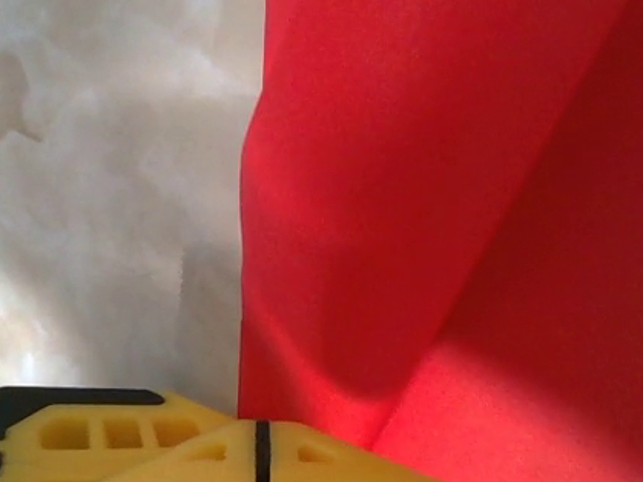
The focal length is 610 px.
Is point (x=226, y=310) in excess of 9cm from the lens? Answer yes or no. Yes
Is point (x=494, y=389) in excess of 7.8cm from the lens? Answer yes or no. Yes
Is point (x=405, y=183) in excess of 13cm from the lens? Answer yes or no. No
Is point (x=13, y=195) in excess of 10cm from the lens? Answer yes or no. Yes
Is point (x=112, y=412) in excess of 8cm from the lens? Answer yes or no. Yes
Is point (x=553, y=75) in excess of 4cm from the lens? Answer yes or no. Yes
